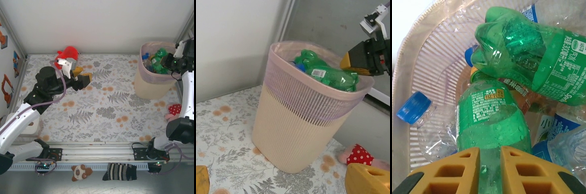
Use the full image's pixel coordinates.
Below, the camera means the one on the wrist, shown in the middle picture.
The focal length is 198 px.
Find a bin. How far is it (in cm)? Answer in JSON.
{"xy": [290, 130], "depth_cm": 49.6}
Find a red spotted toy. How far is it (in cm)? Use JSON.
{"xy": [360, 156], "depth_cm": 62.1}
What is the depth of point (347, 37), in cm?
74.1
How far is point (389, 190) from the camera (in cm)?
6.6
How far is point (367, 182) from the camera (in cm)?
7.3
